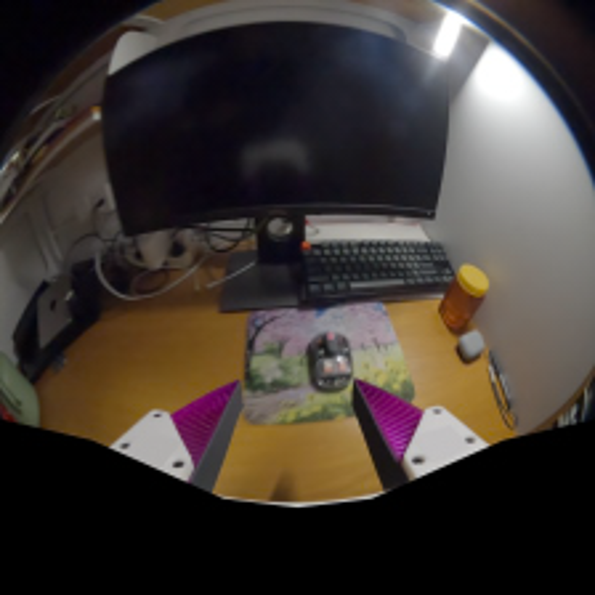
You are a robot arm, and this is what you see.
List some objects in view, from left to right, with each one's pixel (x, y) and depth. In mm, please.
- floral mouse pad: [277, 370], 351 mm
- black keyboard: [330, 269], 433 mm
- black computer mouse: [330, 362], 329 mm
- orange bottle: [468, 288], 335 mm

